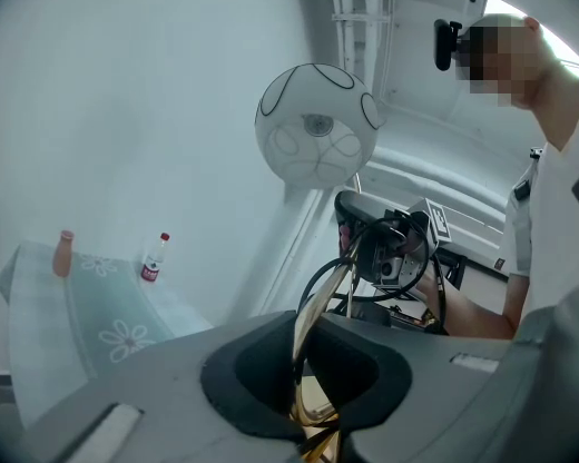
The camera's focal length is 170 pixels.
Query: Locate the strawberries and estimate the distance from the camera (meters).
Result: I can't spot any strawberries.
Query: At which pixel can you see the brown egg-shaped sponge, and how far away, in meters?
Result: This image doesn't seem to have a brown egg-shaped sponge in it.
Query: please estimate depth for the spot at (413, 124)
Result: I'd estimate 1.50 m.
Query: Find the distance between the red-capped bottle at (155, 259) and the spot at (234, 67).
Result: roughly 0.98 m
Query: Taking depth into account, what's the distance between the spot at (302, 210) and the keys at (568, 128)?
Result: I can't tell, because I don't see any keys.
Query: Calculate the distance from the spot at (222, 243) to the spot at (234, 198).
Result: Close to 0.33 m.
